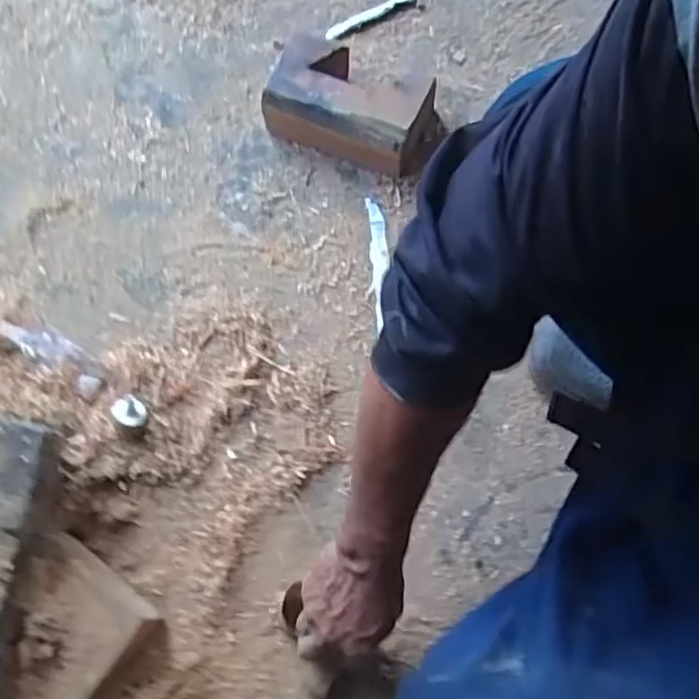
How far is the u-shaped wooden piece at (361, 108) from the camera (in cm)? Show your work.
Edge pixels: (268, 77), (439, 137)
Real size: about 20.9 cm
Size in the image = sqrt((439 - 268)^2 + (137 - 77)^2) = 181 px
Focal length: about 670 px
Depth = focal length * real size / size in the image = 670 * 20.9 / 181 = 77.4 cm
